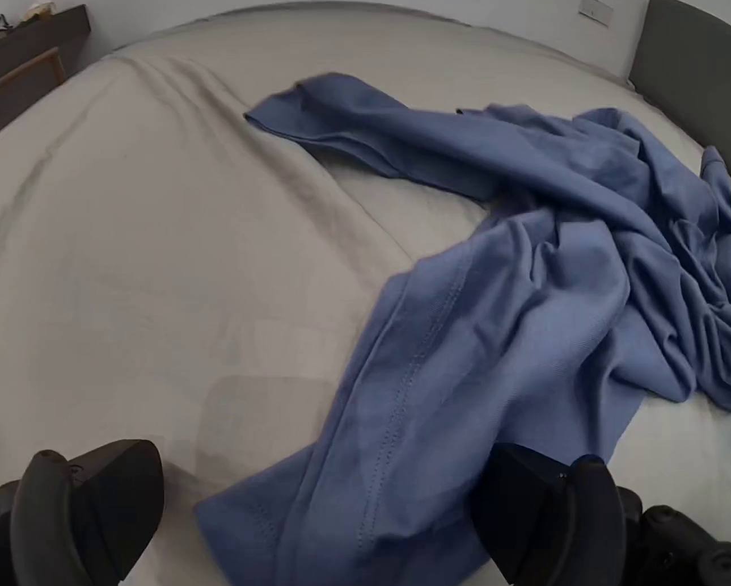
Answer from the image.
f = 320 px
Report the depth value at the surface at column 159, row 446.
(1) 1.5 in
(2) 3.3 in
(2)
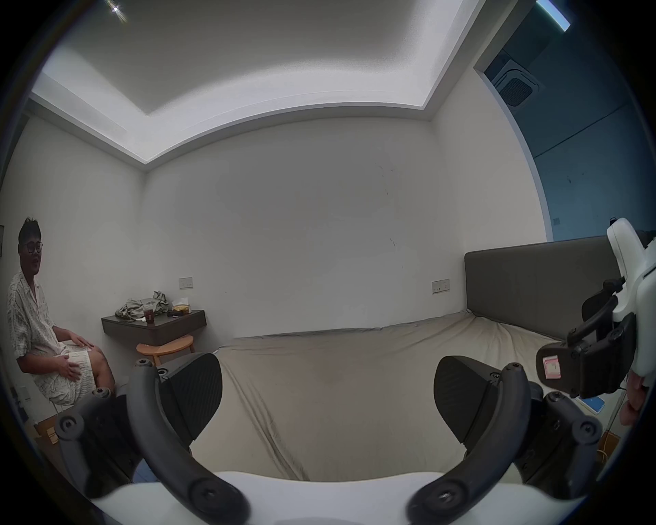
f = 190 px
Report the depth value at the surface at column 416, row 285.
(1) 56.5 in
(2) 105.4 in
(1)
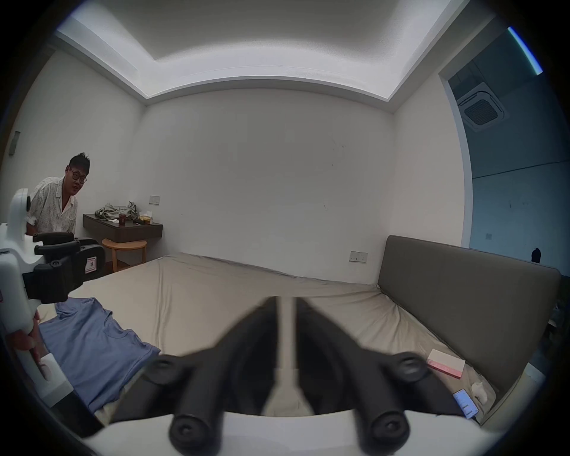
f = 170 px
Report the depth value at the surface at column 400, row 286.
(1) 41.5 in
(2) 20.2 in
(1)
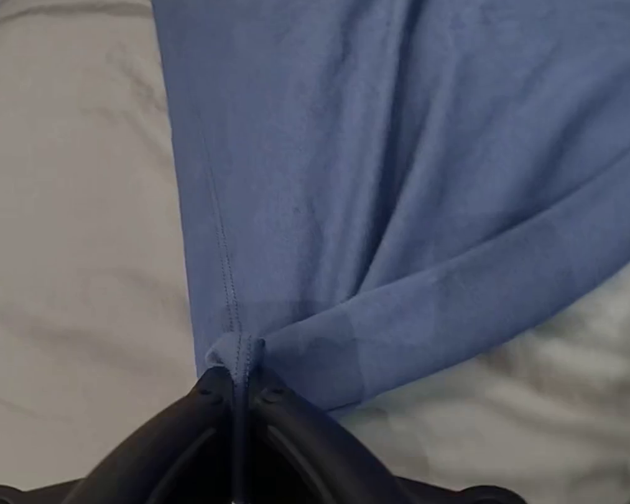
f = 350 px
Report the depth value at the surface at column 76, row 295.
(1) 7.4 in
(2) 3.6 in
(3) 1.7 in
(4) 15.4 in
(1)
